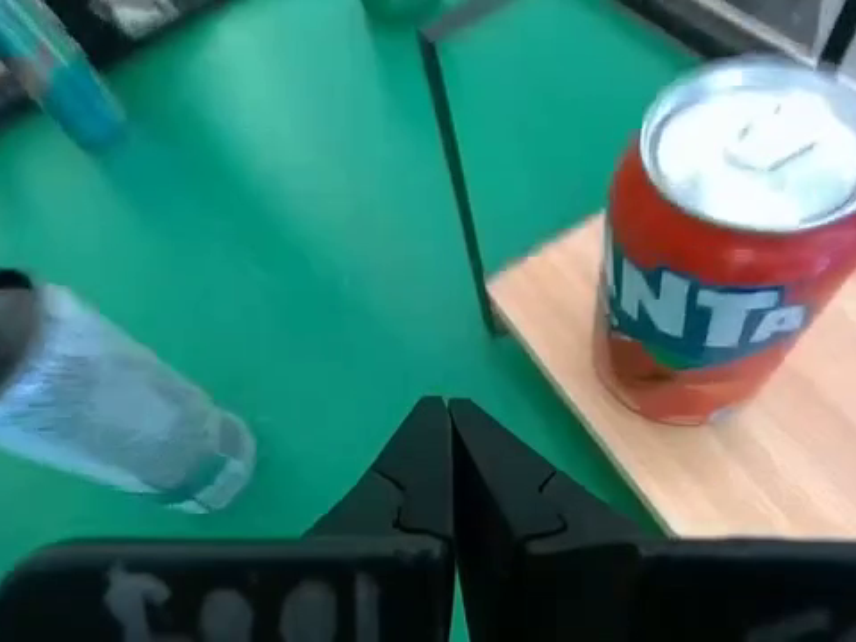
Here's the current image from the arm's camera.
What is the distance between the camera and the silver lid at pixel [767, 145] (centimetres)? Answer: 14.0 centimetres
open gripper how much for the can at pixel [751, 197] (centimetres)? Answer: 6.2 centimetres
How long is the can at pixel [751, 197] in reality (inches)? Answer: 4.8 inches
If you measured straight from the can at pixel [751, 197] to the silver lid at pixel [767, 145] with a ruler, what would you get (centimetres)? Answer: 1.8 centimetres
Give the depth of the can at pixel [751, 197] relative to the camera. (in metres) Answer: 0.133 metres
